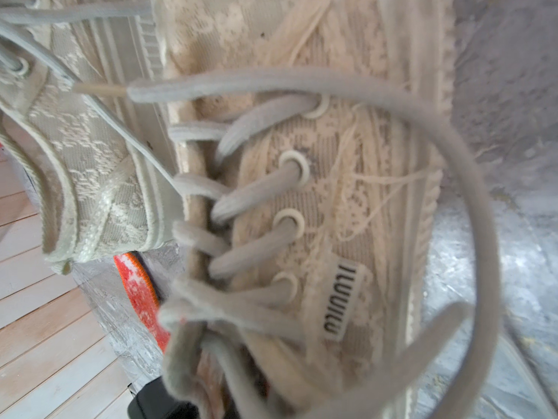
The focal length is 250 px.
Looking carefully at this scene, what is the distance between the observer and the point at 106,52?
123 millimetres

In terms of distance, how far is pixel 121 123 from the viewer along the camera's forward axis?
0.13m

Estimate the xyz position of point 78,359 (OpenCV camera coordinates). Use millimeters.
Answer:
(-486, 339, 624)

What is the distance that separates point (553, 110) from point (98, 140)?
18.2 centimetres

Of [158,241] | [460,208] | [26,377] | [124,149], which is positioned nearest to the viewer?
[460,208]

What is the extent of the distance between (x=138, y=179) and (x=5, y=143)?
0.07 m

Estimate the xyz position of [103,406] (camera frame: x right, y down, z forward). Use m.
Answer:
(-0.443, 0.462, 0.653)

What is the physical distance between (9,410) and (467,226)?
860 millimetres

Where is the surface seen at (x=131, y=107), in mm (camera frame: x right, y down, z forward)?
(-79, -51, 134)

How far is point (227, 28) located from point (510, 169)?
10.1 cm

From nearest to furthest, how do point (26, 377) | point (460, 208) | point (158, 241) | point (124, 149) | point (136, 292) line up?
point (460, 208) → point (124, 149) → point (158, 241) → point (136, 292) → point (26, 377)

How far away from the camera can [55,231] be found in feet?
0.46

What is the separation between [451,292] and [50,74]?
0.674ft

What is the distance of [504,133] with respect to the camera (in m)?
0.08

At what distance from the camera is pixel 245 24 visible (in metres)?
0.07

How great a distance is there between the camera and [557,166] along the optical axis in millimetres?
79

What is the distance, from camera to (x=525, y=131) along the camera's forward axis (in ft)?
0.26

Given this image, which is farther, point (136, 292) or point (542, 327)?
point (136, 292)

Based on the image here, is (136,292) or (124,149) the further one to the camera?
(136,292)

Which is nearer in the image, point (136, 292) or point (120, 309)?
point (136, 292)

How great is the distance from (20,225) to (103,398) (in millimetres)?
445

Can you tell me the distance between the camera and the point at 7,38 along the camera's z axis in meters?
0.11

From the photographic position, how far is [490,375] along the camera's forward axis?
117 mm
